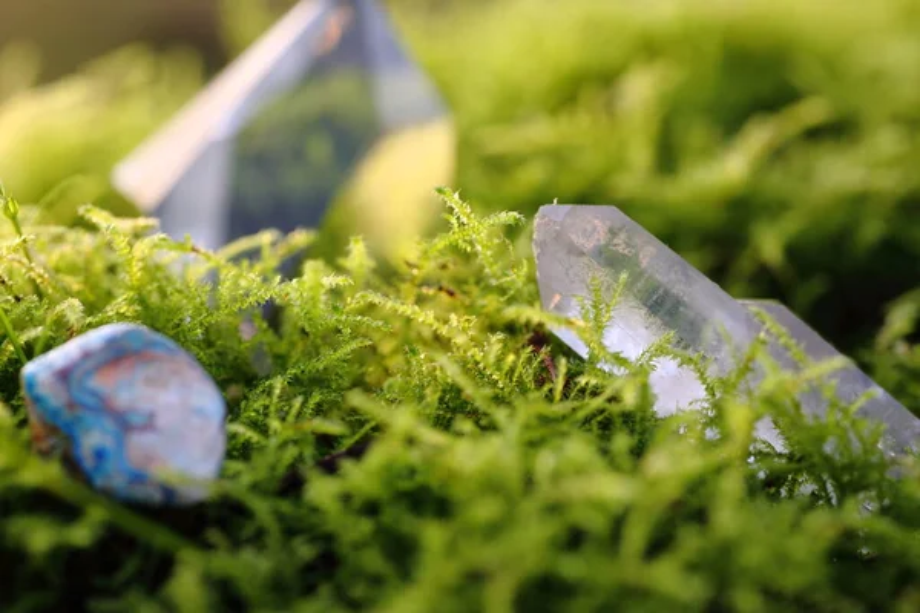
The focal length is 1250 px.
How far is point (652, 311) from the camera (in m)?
0.158
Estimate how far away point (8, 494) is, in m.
0.131
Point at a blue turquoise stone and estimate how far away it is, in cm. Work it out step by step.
Pixel: (129, 414)
Opposite edges: (32, 360), (220, 465)
Span in the image = sqrt((220 - 32)^2 + (465 - 360)^2) = 215 px
True span: about 2.3 cm
Distance = focal length * true span / span in the image = 1250 * 2.3 / 215 = 13.4 cm
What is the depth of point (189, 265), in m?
0.175
